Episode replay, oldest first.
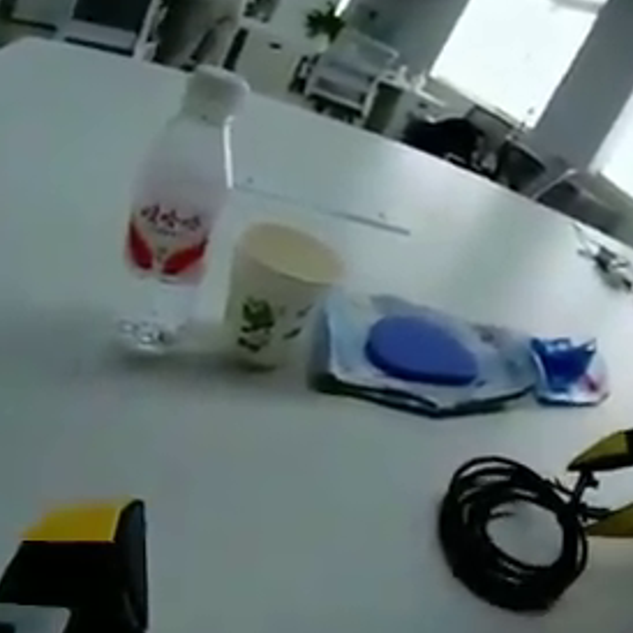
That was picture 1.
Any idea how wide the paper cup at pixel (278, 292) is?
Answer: approximately 5.9 centimetres
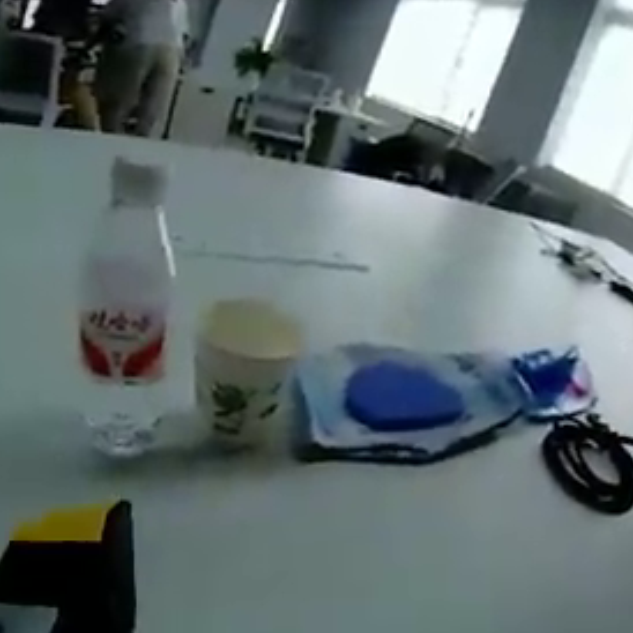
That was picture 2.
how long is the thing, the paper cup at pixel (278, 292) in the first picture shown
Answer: approximately 9.1 centimetres
